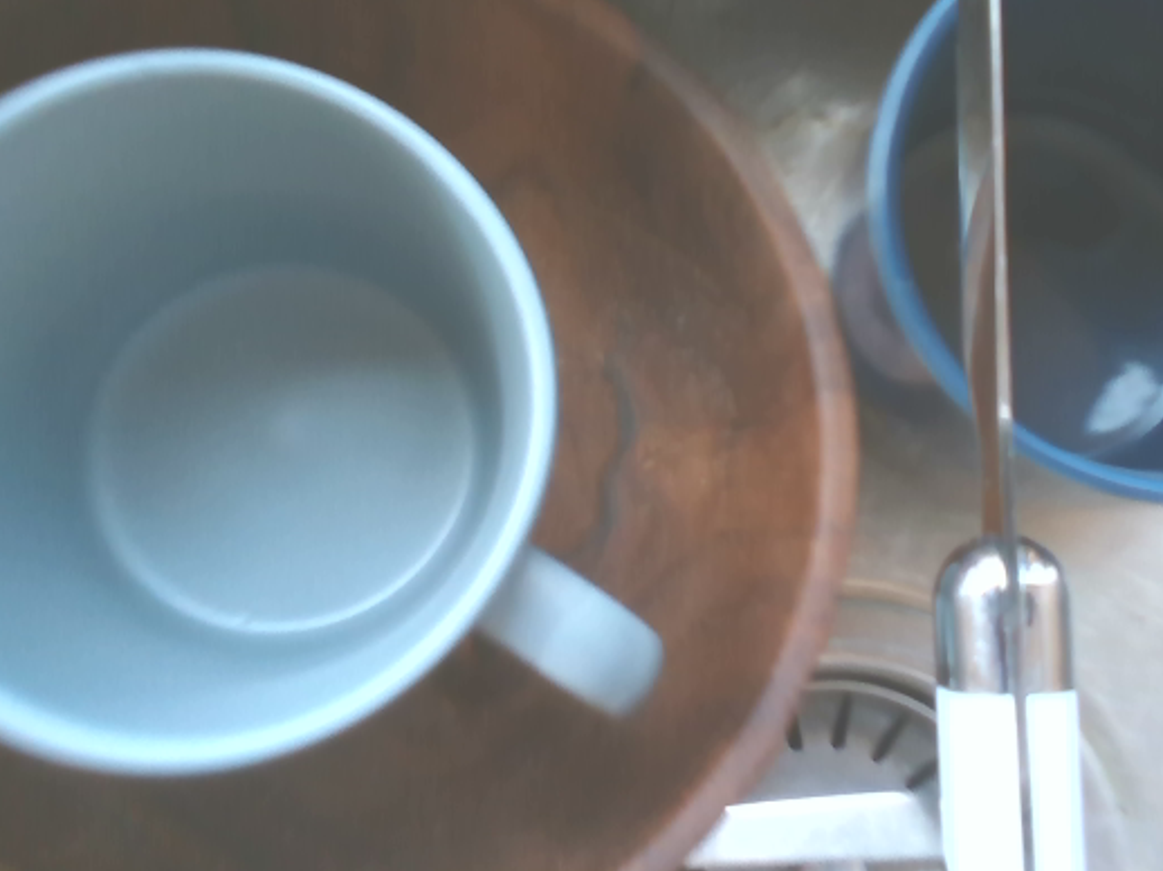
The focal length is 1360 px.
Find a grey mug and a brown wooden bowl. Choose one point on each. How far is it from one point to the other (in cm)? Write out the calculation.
Grey mug: pixel (243, 396), depth ≈ 26.5 cm
Brown wooden bowl: pixel (692, 353), depth ≈ 25.8 cm
Gap across the image ≈ 8.7 cm
Depth gap = 26.5 − 25.8 = 0.7 cm
Straight-line distance = √(gap across the image² + depth gap²) = √(8.7² + 0.7²) = 8.7 cm
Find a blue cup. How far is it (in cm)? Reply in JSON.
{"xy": [1137, 216], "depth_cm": 28.9}
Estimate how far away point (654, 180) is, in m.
0.255
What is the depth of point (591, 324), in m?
0.268
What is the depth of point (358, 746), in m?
0.260
